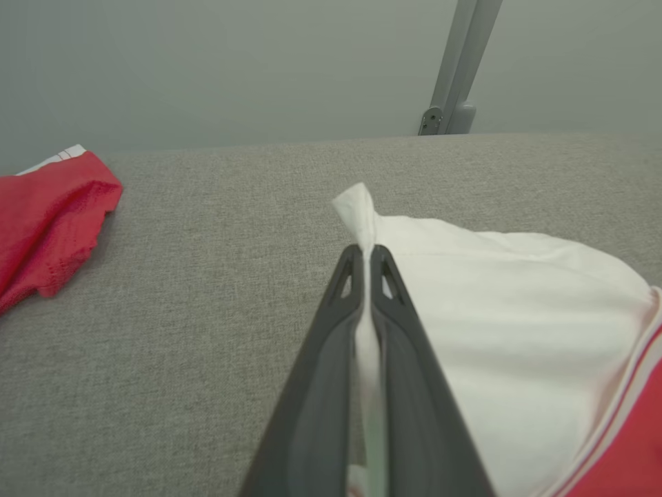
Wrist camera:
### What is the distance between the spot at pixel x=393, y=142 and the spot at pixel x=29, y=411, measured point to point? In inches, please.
11

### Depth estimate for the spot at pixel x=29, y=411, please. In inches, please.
5

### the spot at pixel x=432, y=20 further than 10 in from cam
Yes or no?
yes

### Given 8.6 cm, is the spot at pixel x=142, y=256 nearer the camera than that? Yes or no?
no

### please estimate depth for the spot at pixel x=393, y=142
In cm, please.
29

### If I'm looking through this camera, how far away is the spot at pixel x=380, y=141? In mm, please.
287

